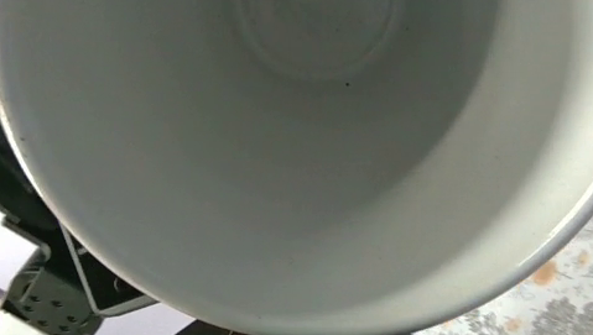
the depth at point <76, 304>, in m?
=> About 0.293 metres
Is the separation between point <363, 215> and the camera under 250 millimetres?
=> Yes
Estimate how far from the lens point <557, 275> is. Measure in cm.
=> About 54.6 centimetres
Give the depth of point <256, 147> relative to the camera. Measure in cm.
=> About 11.7 centimetres
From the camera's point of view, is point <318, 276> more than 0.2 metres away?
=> No
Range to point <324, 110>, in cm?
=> About 12.6 centimetres
